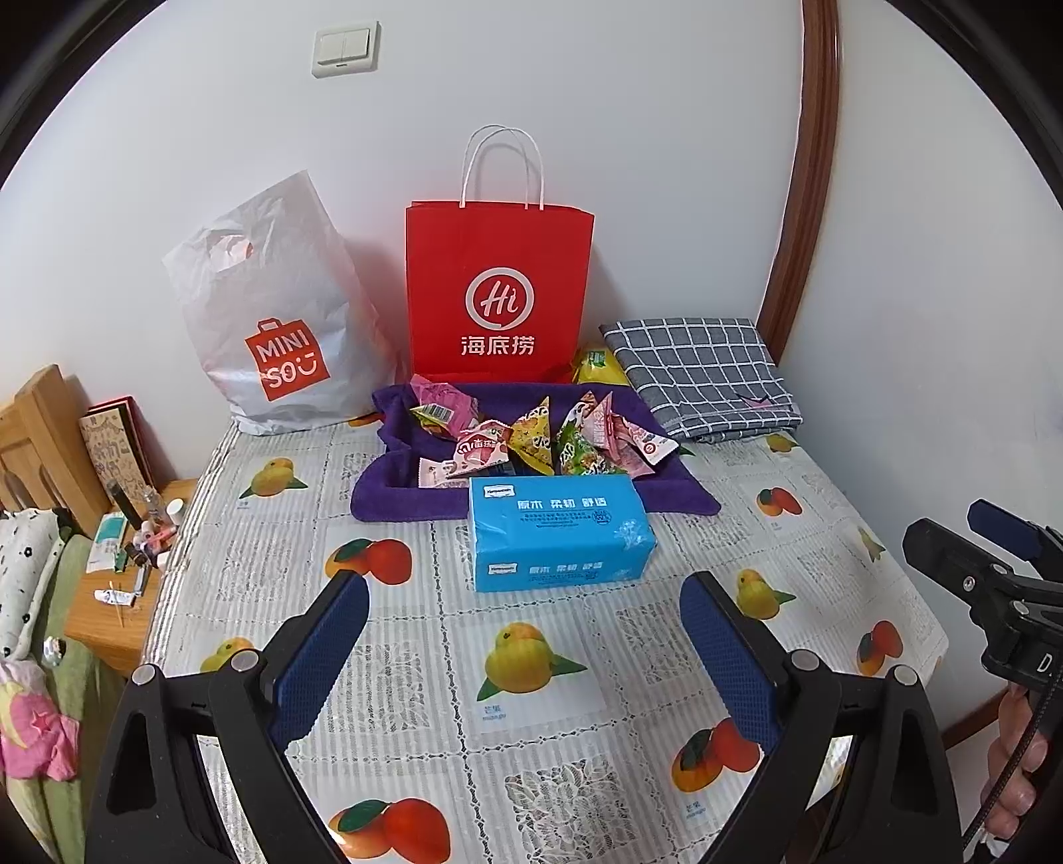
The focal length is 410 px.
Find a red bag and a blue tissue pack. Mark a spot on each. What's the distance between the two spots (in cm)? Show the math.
Red bag: pixel (496, 277), depth ≈ 45.6 cm
Blue tissue pack: pixel (540, 532), depth ≈ 32.5 cm
Difference across the image ≈ 28.2 cm
Depth difference = 45.6 - 32.5 = 13.1 cm
Total distance = √(difference across the image² + depth difference²) = √(28.2² + 13.1²) = 31.1 cm
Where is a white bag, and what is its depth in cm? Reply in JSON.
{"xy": [278, 310], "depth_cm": 37.2}
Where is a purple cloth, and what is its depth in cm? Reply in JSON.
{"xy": [385, 493], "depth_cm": 37.4}
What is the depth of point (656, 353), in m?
0.611
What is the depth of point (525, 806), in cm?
20.2
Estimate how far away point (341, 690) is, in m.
0.253
